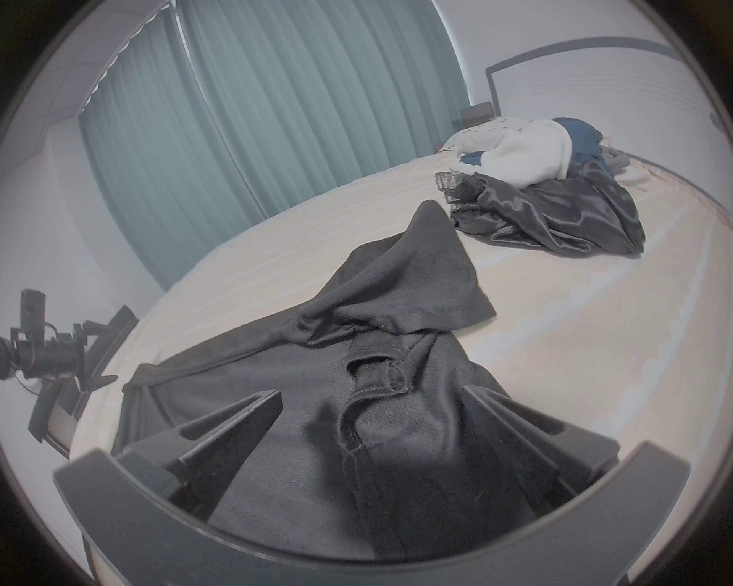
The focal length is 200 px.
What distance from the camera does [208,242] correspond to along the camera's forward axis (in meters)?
1.436

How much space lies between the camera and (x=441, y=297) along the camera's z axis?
0.124 meters

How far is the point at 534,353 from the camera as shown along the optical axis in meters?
0.092

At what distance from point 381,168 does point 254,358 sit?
1.446m

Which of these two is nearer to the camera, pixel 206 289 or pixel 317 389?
pixel 317 389

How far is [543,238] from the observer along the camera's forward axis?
0.458 ft

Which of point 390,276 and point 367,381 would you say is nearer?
point 367,381

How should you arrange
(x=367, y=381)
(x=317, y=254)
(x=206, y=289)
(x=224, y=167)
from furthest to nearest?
(x=224, y=167), (x=206, y=289), (x=317, y=254), (x=367, y=381)

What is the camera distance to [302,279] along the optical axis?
0.848ft

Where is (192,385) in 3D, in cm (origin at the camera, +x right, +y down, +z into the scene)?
(-18.8, 10.1, 16.0)

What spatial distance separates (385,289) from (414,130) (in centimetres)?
152.4

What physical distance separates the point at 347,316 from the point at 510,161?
25.2cm

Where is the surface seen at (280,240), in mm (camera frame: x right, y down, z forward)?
(-224, -137, 483)

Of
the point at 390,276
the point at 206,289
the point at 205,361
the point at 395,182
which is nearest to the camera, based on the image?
the point at 390,276

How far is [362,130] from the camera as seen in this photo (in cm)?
108.1

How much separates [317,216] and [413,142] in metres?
1.136

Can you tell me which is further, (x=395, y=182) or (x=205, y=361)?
(x=395, y=182)

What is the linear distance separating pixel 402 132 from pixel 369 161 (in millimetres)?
305

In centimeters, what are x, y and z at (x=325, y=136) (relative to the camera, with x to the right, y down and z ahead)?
(-26.4, -103.6, 108.5)

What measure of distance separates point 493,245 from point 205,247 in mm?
2059

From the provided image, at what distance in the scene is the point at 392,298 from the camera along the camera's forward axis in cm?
13.1

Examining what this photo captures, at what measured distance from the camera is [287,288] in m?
0.255

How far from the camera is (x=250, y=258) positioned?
1.533 ft
